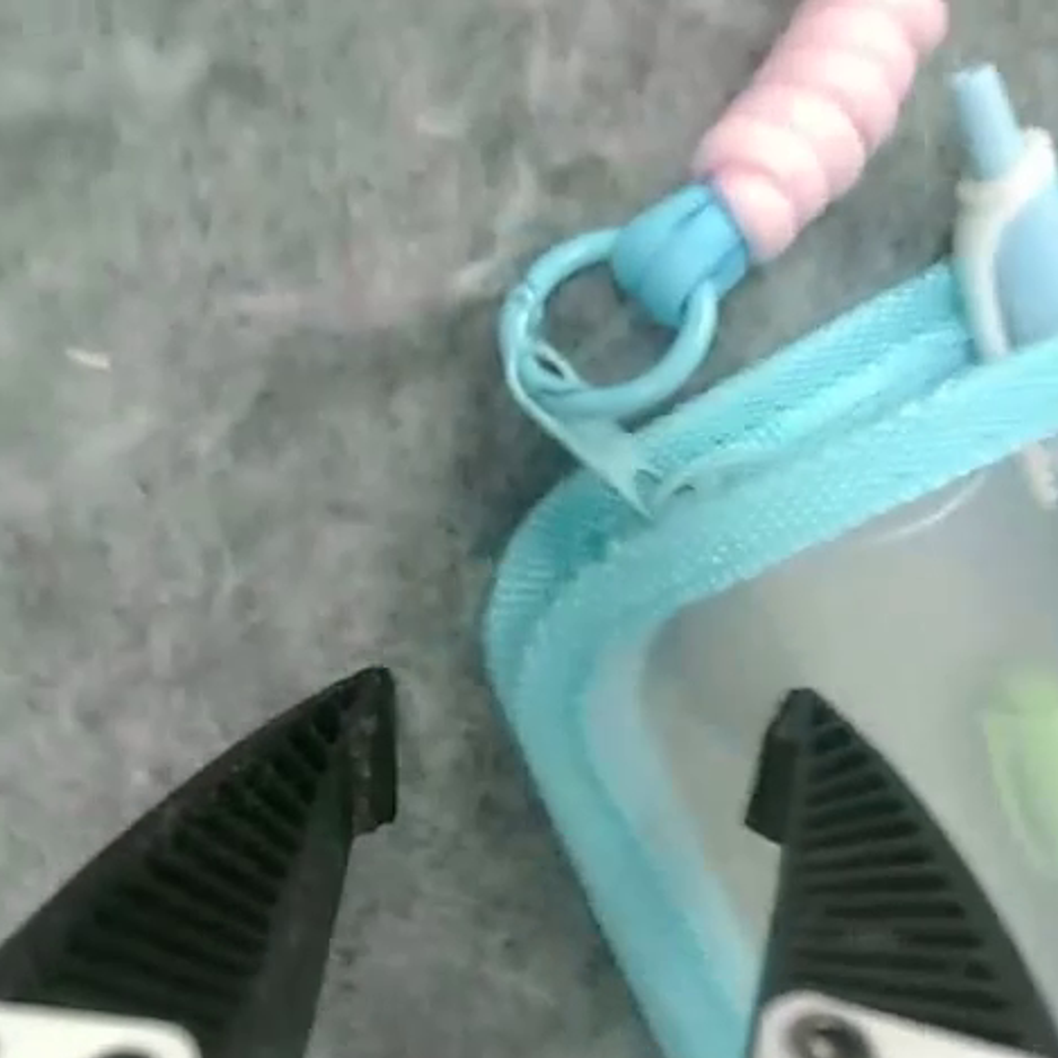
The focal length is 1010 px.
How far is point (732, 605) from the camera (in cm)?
13.5
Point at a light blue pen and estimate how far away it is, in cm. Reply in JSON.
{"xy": [1029, 287], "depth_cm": 13.1}
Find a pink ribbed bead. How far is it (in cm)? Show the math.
Pixel: (795, 140)
Opposite edges: (764, 65), (876, 148)
Size in pixels = √((876 − 764)² + (148 − 65)²) = 139 px
Actual size ≈ 1.5 cm
Distance = focal length × actual size / size in pixels = 1010 × 1.5 / 139 = 10.9 cm
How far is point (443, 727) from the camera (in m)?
0.12
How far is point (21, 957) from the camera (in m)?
0.08
